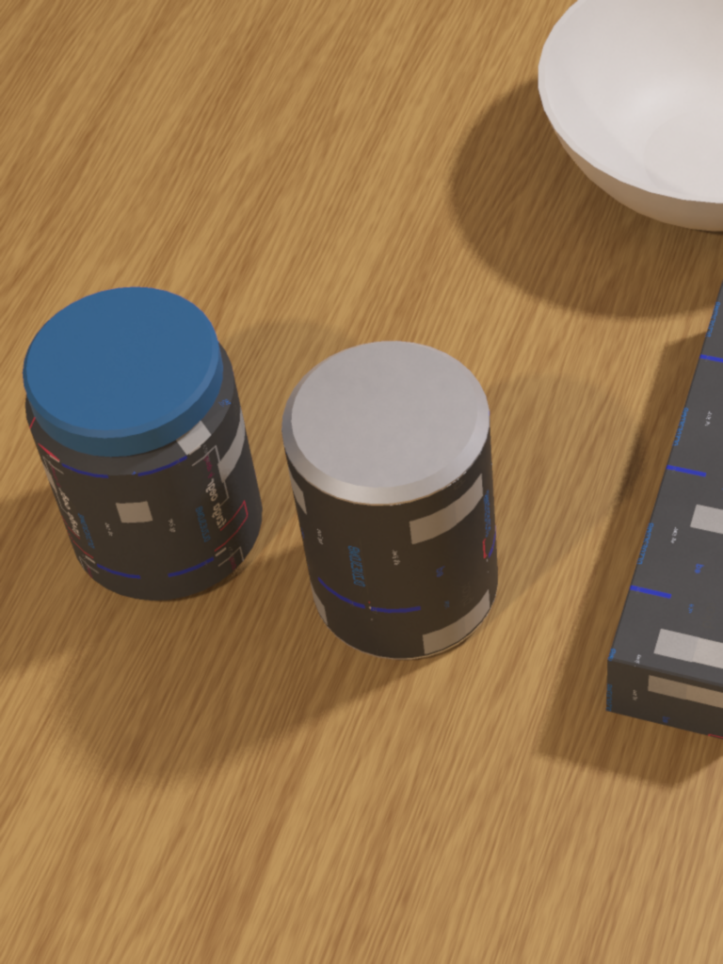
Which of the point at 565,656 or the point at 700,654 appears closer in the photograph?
the point at 700,654

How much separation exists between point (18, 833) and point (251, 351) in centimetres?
24.4

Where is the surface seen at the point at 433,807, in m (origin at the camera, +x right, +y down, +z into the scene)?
(0.026, 0.120, 0.703)

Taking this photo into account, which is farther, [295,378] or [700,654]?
[295,378]

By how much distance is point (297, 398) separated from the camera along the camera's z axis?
682 mm

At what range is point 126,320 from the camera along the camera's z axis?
0.71 meters

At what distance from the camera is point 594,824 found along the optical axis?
0.69 metres

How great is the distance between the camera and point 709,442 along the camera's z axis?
2.440 feet

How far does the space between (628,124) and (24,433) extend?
0.32 meters

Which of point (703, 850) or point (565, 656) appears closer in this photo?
point (703, 850)

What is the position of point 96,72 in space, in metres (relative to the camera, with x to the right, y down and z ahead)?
(-0.134, -0.207, 0.966)

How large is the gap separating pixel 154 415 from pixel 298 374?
0.16m

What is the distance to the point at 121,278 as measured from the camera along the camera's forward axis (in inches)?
34.57

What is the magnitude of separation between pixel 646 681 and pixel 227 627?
170mm

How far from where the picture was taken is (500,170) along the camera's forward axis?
35.37 inches

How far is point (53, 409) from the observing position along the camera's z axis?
2.265 ft

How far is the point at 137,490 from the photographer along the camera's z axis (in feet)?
2.31
